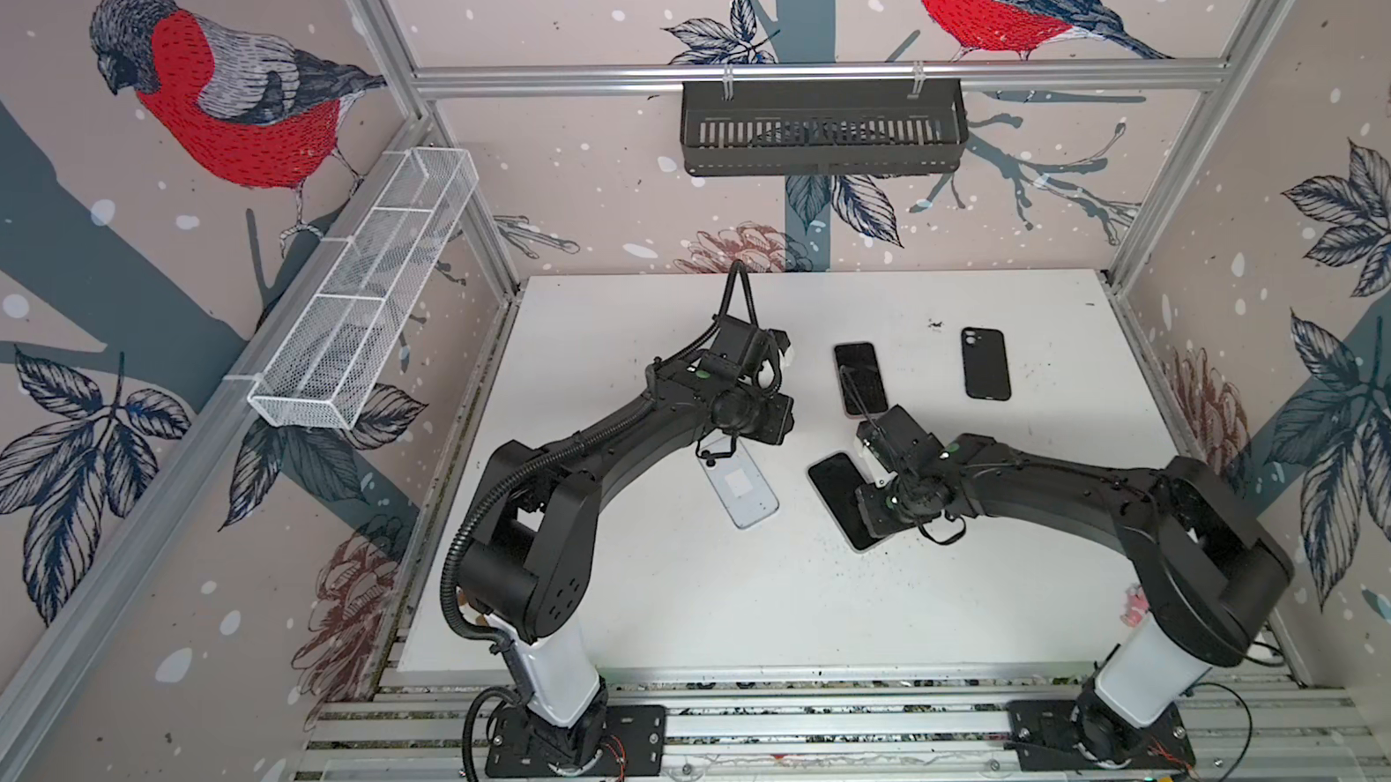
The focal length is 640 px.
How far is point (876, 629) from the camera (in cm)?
84.4
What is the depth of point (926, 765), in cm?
73.6
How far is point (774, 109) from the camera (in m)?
0.955
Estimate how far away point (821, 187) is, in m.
1.134
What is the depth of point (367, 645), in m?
0.859
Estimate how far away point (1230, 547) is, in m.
0.493
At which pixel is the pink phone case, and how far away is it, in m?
(863, 390), 1.078 m
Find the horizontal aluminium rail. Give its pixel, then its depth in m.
(881, 74), 0.986 m
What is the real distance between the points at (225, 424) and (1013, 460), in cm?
75.8
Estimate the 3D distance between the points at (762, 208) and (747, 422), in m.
0.494
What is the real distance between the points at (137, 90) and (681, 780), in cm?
87.5
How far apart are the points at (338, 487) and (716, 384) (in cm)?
53.4
